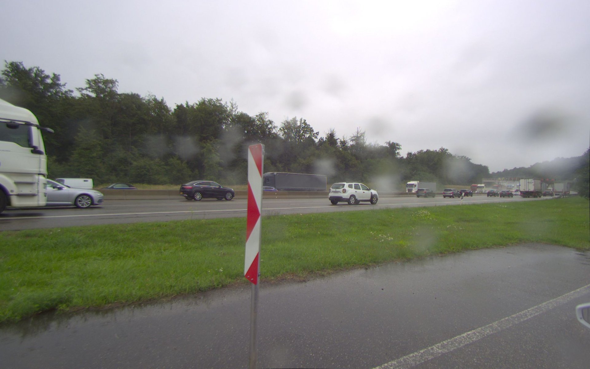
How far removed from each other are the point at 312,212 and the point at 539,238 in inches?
283

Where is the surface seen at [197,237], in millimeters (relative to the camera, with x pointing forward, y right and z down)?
(7642, -2530, 1222)

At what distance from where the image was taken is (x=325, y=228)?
9.79 metres

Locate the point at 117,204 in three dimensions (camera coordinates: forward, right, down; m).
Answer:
(15.10, -8.99, 0.88)

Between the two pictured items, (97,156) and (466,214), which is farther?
(97,156)

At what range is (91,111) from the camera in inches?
3049

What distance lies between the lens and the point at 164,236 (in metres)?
7.31

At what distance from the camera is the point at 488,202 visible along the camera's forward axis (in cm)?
2513

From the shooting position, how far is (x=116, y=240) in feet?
22.1

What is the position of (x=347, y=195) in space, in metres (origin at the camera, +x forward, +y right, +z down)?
(20.85, 3.47, 0.55)

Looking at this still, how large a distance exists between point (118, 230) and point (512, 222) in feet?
43.1

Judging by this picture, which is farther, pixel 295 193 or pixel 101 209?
pixel 295 193

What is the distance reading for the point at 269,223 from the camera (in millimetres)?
9595

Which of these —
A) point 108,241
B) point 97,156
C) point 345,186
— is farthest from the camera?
point 97,156

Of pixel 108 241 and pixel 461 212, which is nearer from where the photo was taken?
pixel 108 241

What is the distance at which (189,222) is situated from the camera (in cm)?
848

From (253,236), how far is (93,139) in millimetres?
66534

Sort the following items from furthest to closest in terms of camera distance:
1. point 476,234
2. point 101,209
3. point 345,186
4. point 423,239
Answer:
1. point 345,186
2. point 101,209
3. point 476,234
4. point 423,239

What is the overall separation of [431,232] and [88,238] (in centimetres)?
898

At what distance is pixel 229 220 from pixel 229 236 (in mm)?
1421

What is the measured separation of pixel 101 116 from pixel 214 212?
8033 cm

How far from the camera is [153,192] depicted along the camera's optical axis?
2645cm

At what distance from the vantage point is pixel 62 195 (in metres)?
13.7
